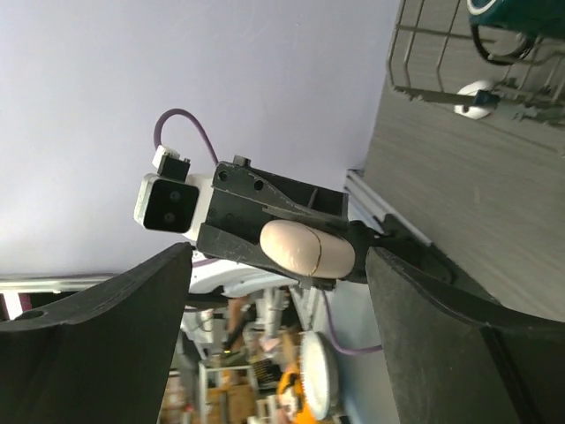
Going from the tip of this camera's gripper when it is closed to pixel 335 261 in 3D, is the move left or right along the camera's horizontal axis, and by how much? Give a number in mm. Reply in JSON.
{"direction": "right", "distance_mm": 29}

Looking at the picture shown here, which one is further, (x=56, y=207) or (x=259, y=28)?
(x=56, y=207)

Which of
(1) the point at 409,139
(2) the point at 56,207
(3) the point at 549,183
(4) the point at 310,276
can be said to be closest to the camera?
(4) the point at 310,276

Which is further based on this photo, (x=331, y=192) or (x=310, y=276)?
(x=331, y=192)

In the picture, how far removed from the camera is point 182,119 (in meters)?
0.699

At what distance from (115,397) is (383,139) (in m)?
0.664

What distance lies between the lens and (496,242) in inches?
16.17

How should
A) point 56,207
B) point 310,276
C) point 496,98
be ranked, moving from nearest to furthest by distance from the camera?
point 310,276 < point 496,98 < point 56,207

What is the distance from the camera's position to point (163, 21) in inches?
24.36

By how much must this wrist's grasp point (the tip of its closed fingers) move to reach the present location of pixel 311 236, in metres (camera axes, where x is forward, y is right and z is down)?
(0.023, 0.016, -0.006)

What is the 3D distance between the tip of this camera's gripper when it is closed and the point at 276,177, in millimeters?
118

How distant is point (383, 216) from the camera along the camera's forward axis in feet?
2.174

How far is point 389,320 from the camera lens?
0.117 m

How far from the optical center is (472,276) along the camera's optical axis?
1.465ft

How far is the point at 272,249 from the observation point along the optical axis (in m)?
0.183

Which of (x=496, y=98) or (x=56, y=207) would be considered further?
(x=56, y=207)

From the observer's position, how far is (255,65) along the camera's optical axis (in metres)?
0.685

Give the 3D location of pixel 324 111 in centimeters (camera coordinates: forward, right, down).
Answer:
(75.4, 8.8, -21.8)

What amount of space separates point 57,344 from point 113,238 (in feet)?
2.645

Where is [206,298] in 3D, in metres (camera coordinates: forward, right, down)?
(0.553, -0.125, 0.139)

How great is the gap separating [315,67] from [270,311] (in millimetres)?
1085

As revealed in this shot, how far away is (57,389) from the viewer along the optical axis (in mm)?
65

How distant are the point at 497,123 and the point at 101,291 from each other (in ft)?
1.516

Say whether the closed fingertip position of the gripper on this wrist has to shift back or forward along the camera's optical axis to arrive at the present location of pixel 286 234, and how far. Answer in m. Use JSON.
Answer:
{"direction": "forward", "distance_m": 0.027}

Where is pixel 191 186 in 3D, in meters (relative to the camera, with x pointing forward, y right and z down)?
(0.283, -0.076, -0.020)

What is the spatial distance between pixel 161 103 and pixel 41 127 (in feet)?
0.754

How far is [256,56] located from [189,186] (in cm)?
48.8
